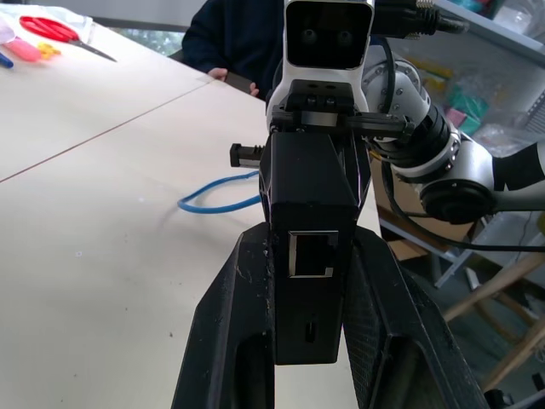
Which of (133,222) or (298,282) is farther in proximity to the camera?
(133,222)

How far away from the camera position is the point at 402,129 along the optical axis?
0.15 m

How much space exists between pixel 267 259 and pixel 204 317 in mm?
19

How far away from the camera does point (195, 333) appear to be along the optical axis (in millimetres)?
62

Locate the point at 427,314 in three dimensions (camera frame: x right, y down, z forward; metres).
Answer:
(0.030, 0.021, 0.064)

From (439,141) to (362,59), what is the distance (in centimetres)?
16.0

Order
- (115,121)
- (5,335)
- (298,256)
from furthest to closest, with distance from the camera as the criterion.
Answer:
(115,121) → (5,335) → (298,256)

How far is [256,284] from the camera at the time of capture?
0.07 meters

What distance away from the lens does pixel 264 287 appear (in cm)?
6.6

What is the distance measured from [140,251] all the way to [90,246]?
3.8cm

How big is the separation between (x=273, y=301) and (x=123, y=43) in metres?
0.78

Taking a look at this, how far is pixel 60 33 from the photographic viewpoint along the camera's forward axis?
1.920ft

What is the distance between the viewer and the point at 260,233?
0.08 metres

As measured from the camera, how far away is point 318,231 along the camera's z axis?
0.258 ft

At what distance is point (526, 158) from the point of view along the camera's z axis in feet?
0.97

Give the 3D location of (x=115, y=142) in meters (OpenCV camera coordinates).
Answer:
(-0.189, -0.076, 0.395)

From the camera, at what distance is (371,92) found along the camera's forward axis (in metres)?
0.25

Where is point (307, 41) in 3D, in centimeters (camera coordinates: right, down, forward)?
(1.6, -7.6, 15.3)

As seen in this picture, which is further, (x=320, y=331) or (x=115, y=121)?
(x=115, y=121)

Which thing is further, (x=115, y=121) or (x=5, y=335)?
(x=115, y=121)

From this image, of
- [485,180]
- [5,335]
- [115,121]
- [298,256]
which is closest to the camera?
[298,256]

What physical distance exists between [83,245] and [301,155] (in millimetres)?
236
